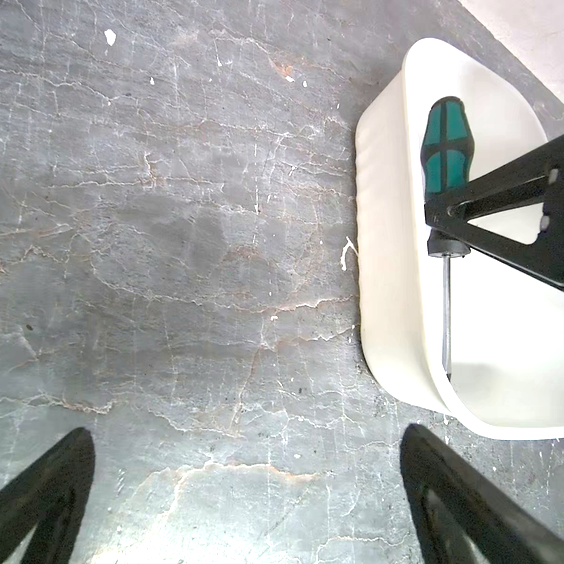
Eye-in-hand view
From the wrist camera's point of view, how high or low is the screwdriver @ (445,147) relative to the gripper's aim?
up: 2.5 inches
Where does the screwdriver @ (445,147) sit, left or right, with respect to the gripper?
right
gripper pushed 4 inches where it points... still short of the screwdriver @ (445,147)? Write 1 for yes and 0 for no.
1
